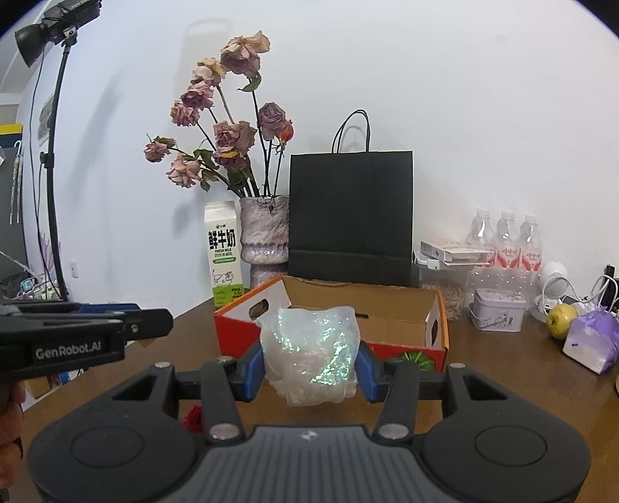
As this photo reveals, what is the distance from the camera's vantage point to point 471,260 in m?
0.460

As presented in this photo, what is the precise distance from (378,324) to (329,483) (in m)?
0.508

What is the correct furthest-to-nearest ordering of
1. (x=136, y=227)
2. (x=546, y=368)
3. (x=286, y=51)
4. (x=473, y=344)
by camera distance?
(x=136, y=227) > (x=286, y=51) > (x=473, y=344) > (x=546, y=368)

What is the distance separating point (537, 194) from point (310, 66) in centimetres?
62.2

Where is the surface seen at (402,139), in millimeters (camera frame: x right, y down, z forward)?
(205, -310, 563)

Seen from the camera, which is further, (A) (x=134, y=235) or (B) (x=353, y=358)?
(A) (x=134, y=235)

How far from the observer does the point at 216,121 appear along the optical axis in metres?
0.688

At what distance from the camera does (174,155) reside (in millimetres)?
773

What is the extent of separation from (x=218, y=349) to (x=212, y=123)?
625 mm

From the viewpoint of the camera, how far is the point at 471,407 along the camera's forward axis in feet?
0.194

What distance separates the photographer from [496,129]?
1.564ft

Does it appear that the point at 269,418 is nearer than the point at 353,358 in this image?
No

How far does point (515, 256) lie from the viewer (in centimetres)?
49.5

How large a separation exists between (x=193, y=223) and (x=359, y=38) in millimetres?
701

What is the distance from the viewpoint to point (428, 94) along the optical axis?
509mm

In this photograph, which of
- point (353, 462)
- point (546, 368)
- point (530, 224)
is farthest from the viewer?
point (530, 224)

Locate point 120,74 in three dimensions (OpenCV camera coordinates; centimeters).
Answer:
(-78.9, -84.7, 75.9)

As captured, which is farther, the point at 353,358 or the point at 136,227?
the point at 136,227

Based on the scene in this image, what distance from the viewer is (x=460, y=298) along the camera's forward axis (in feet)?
1.678

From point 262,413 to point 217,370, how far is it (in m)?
0.254

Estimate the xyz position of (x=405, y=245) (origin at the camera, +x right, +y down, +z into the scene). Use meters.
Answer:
(0.176, -0.062, 0.512)

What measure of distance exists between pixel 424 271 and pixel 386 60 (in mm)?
499

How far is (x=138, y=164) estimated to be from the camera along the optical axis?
83.1cm
